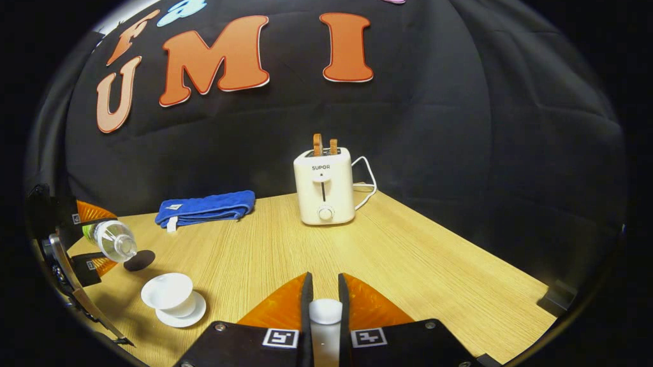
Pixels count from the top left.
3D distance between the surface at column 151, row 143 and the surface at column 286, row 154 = 50.1 centimetres.
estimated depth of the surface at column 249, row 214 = 58.4 centimetres.
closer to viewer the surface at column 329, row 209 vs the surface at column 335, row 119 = The surface at column 329, row 209.
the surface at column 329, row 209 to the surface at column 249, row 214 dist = 28.3 centimetres.
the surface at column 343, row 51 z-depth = 53.3 centimetres.
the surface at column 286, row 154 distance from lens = 65.6 centimetres.
